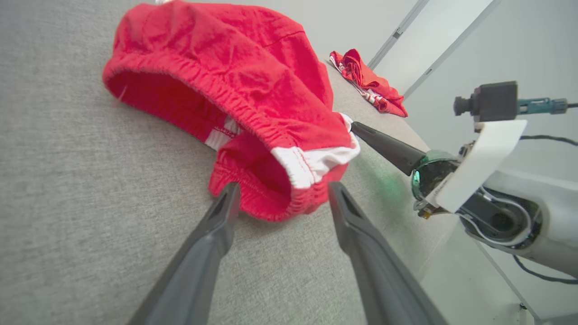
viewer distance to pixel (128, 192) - 11.5 cm
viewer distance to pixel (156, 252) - 10.9 cm
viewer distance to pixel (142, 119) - 14.3 cm
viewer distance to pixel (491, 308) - 88.0 cm
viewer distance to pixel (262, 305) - 12.5 cm
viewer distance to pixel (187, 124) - 15.3 cm
